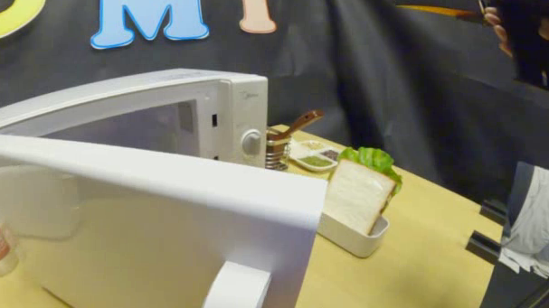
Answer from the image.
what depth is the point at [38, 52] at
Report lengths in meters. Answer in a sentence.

Measured from the camera, the point at [38, 52] is 0.481 metres away.

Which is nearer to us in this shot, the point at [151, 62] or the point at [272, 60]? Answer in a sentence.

The nearer to the camera, of the point at [151, 62] and the point at [272, 60], is the point at [151, 62].

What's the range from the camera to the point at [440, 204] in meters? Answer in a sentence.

The estimated depth of the point at [440, 204] from the camera is 0.628 metres.

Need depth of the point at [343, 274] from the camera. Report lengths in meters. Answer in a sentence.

The scene depth at the point at [343, 274] is 0.402 metres.

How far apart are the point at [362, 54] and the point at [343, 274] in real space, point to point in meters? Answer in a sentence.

Measured point to point, the point at [362, 54] and the point at [343, 274] are 0.959 metres apart.

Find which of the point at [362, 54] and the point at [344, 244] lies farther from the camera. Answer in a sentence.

Checking the point at [362, 54] against the point at [344, 244], the farther from the camera turns out to be the point at [362, 54].

